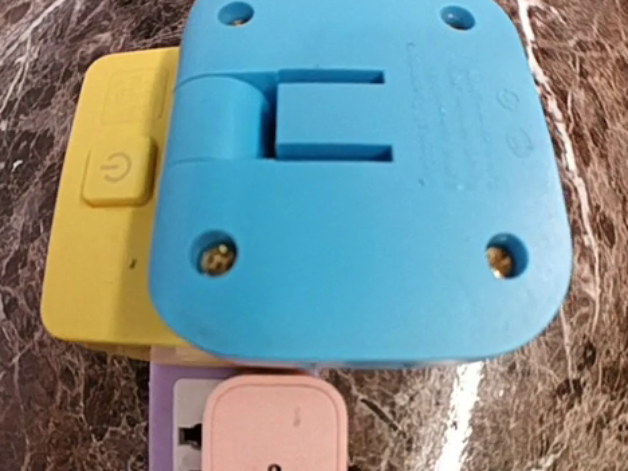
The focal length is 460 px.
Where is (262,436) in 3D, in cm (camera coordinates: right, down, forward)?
(-0.9, 3.6, 7.6)

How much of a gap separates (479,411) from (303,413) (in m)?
0.104

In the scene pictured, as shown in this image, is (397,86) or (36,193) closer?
(397,86)

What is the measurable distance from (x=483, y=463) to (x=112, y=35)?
0.800 ft

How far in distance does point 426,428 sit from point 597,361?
0.079 m

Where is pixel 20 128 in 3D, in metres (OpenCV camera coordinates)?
(-0.132, -0.050, 0.175)

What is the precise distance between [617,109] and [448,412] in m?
0.173

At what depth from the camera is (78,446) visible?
14.0 centimetres

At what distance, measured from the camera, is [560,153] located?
18.6cm

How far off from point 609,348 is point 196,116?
18.5 cm

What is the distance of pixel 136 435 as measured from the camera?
0.471 ft

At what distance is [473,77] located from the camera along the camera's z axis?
0.063 meters

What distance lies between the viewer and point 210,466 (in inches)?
2.94

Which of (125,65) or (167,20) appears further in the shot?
(167,20)

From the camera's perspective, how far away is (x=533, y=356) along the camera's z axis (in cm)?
16.0

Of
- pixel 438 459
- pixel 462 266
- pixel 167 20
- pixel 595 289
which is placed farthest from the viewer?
pixel 167 20

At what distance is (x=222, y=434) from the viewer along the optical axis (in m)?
0.076

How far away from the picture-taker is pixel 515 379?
0.516 feet

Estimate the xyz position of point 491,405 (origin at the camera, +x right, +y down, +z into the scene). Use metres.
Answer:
(0.067, 0.062, 0.154)

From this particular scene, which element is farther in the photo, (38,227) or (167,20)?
(167,20)

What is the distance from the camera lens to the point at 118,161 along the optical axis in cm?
7.3

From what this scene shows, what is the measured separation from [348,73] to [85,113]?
5.1 cm

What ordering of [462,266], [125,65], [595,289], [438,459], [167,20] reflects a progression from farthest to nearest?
[167,20] > [595,289] > [438,459] > [125,65] > [462,266]
